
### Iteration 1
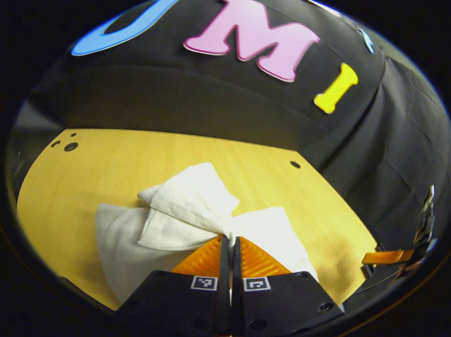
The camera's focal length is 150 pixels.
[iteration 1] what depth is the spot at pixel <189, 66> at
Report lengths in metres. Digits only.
0.261

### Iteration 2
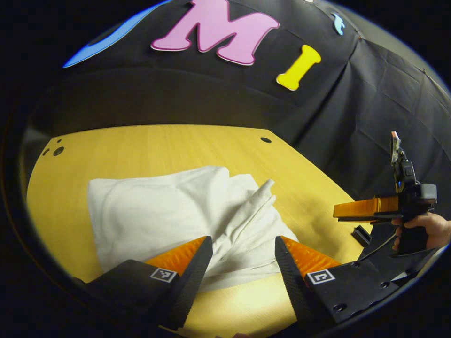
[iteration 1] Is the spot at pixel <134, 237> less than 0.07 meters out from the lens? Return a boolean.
false
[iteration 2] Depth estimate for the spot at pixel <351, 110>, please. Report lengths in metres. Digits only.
0.551
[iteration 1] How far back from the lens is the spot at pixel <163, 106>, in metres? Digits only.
0.351
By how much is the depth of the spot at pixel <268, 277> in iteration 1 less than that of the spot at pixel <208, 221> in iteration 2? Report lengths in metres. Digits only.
0.183
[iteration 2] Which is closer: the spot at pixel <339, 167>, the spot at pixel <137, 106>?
spot at pixel <137, 106>
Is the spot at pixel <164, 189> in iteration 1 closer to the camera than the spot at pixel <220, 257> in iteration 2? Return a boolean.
true
